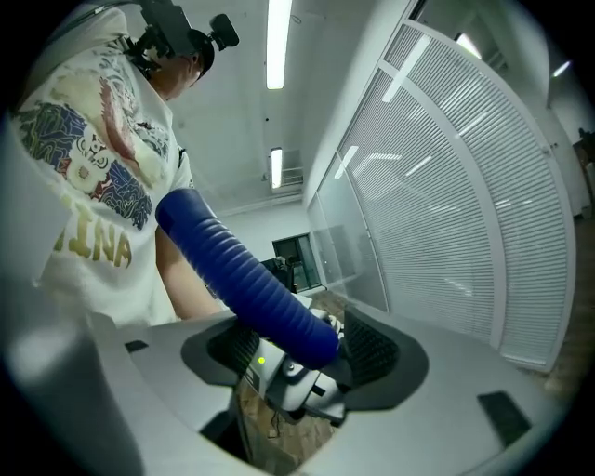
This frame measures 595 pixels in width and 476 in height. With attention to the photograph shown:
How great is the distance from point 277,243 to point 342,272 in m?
2.350

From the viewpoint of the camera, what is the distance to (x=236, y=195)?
13.421ft

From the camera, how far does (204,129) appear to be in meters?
1.884

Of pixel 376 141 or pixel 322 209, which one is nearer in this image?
pixel 376 141

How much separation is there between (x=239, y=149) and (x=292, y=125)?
1.263 metres

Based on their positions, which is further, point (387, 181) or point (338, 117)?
point (338, 117)

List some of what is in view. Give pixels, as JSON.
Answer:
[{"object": "blue ribbed grip", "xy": [243, 271]}]

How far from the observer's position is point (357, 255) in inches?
79.35

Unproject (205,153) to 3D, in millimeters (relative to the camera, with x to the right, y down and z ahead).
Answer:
(-2010, -1762, 2384)

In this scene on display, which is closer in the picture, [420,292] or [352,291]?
[420,292]

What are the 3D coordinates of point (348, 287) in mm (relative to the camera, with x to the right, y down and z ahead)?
(939, 1009, 2584)

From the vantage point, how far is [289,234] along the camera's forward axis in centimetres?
430.5

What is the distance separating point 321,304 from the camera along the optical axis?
2.903 meters

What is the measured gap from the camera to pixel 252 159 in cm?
305.3

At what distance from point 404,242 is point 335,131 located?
1.688m

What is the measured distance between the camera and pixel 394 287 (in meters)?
1.364

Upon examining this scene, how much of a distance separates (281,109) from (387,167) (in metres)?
2.329

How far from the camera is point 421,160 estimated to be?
766mm
